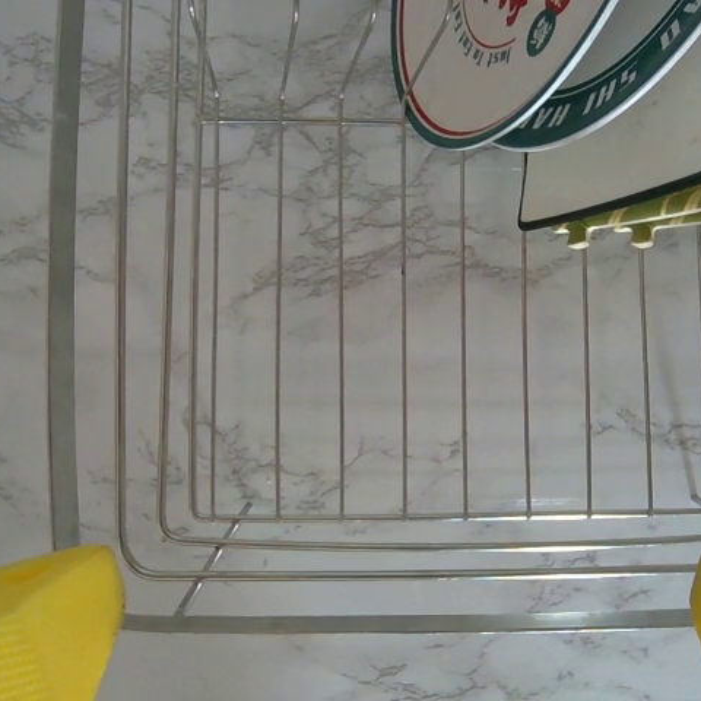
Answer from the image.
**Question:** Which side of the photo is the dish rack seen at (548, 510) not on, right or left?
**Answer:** Left

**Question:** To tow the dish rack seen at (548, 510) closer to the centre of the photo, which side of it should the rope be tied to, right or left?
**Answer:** Left

